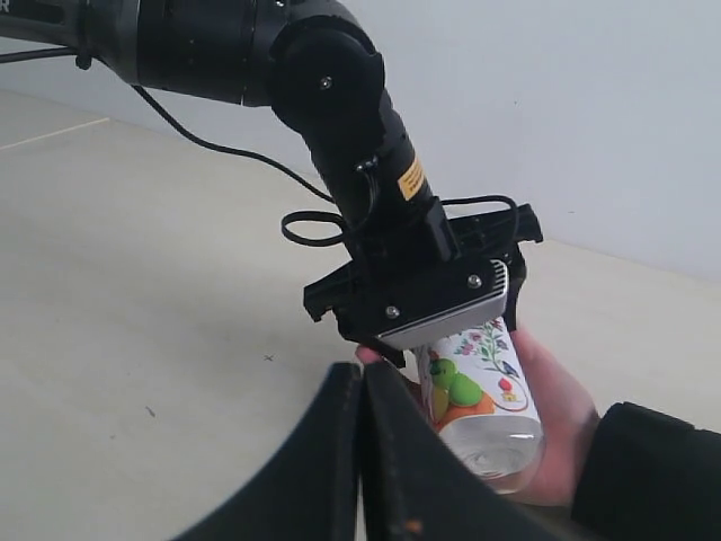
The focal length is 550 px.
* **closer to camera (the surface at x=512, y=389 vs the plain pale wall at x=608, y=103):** the surface at x=512, y=389
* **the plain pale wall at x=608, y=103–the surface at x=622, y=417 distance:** 16.5 in
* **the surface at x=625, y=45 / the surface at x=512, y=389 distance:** 18.0 in
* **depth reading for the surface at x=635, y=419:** 12.5 in
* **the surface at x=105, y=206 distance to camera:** 29.1 in
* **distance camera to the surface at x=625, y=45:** 23.3 in
